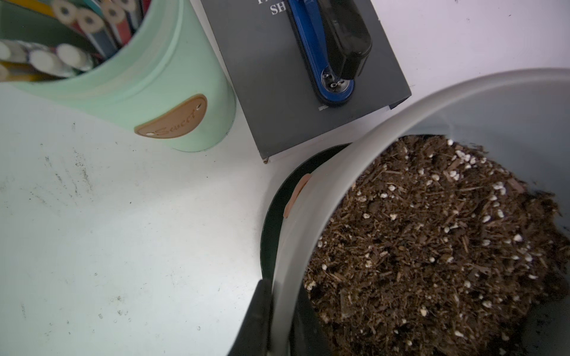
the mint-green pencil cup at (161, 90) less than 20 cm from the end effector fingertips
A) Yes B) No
A) Yes
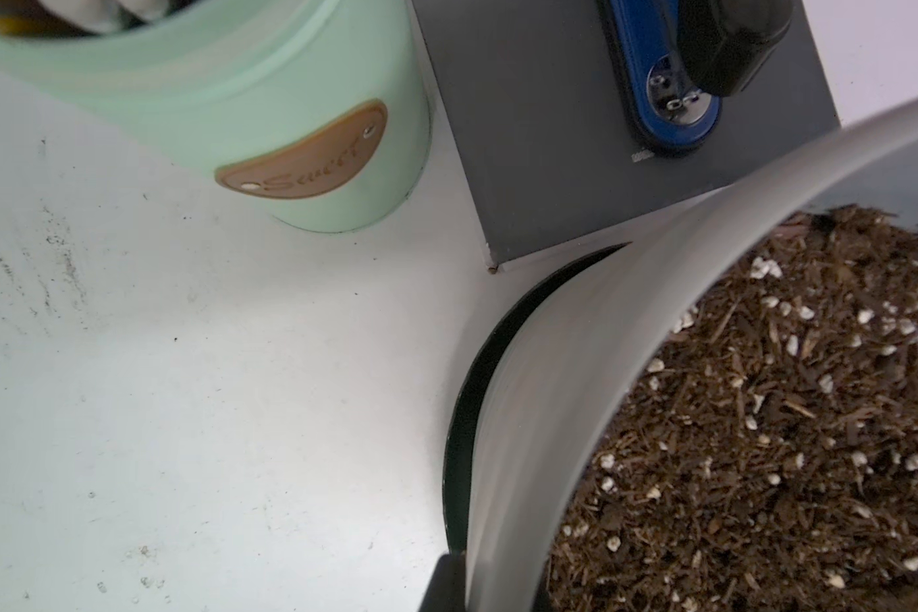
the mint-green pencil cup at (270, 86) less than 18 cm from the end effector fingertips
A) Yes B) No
A) Yes
